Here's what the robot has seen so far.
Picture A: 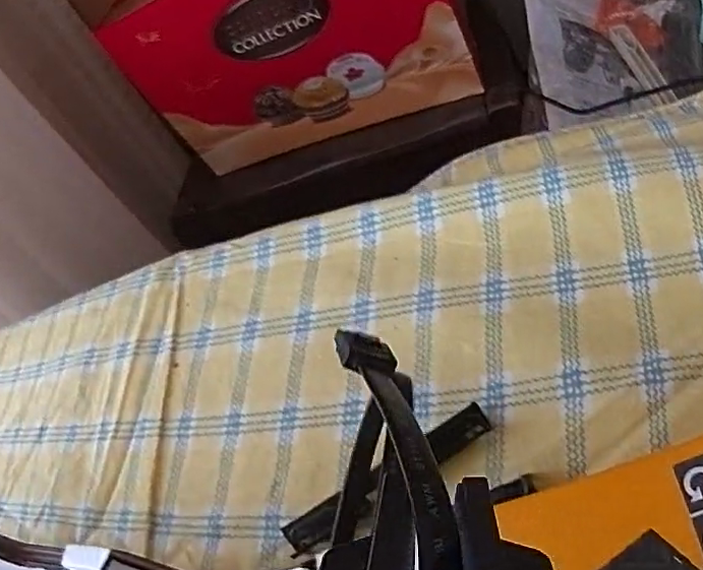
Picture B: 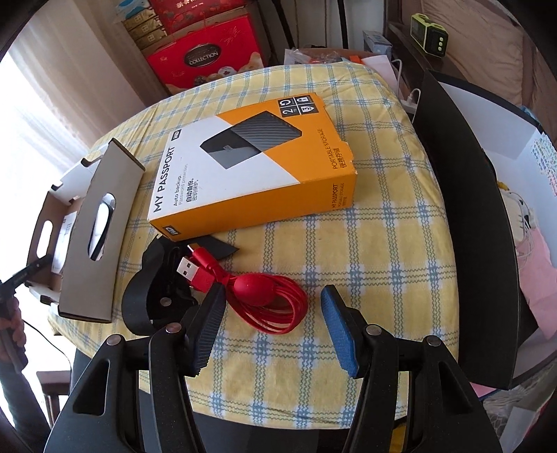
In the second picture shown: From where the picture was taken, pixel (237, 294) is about 4.5 in away.
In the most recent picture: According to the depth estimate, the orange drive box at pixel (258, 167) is 5.1 in from the camera.
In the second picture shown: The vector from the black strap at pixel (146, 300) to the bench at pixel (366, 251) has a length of 5.7 in.
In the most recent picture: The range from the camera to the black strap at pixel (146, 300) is 4.3 in.
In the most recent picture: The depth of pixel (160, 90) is 23.2 in.
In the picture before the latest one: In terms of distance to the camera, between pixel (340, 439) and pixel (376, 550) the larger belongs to pixel (340, 439).
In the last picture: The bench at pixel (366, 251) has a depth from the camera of 5.3 in.
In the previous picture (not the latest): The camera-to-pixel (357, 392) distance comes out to 10.0 in.
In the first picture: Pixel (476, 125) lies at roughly 23.7 in from the camera.
